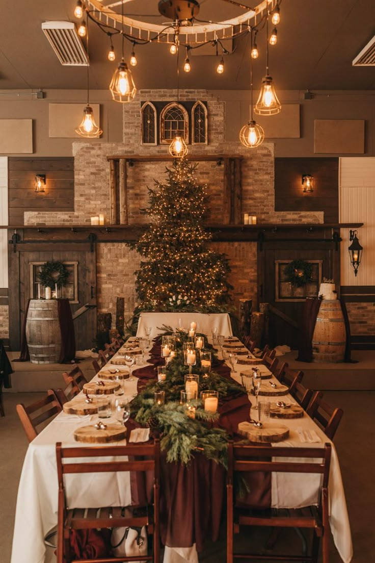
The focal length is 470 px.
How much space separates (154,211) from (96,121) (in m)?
2.35

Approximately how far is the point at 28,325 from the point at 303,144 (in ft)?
20.5

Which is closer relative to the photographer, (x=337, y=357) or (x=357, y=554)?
(x=357, y=554)

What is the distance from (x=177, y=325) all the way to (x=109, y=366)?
2840mm

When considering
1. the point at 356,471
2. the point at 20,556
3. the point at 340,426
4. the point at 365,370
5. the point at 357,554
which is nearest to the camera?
the point at 20,556

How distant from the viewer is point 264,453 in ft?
7.22

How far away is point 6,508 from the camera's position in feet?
11.5

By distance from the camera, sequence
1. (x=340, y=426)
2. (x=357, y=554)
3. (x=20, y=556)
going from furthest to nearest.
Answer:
1. (x=340, y=426)
2. (x=357, y=554)
3. (x=20, y=556)

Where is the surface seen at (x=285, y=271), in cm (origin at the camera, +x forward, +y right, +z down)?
(931, 194, -20)

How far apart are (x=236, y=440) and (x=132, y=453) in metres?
0.58

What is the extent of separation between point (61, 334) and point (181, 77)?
520 cm

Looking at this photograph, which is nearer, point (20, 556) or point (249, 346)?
point (20, 556)

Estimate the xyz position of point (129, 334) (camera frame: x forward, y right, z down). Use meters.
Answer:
(7.49, -0.93, 0.85)

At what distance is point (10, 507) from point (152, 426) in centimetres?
172

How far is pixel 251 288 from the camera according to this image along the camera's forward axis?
30.7ft

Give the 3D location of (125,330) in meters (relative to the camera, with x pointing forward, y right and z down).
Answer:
(7.80, -1.03, 0.81)

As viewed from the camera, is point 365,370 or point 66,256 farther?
point 66,256

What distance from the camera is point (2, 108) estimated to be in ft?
30.3

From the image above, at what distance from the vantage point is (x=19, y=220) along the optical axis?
9.24 metres

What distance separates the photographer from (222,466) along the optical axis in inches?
93.9

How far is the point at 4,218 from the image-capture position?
9.24 metres

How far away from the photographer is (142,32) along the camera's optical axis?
23.3ft

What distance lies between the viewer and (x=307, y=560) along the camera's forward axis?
2.51m
